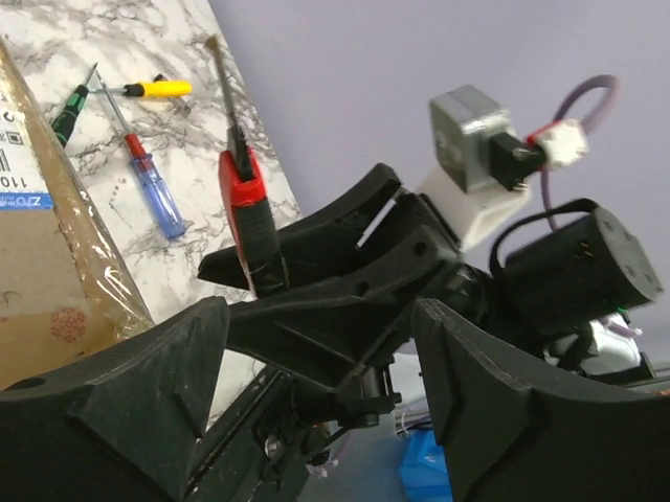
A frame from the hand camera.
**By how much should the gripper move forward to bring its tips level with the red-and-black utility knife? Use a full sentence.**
In the pointing direction, the distance still to close between the jaws and the red-and-black utility knife is 0.041 metres.

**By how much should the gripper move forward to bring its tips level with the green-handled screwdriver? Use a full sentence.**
In the pointing direction, the distance still to close between the jaws and the green-handled screwdriver is 0.252 metres.

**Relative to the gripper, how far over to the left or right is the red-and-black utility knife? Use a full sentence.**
The off-center distance of the red-and-black utility knife from the gripper centerline is 0.030 metres to the left.

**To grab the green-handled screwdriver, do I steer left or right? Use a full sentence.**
Relative to the gripper, the green-handled screwdriver is on the left.

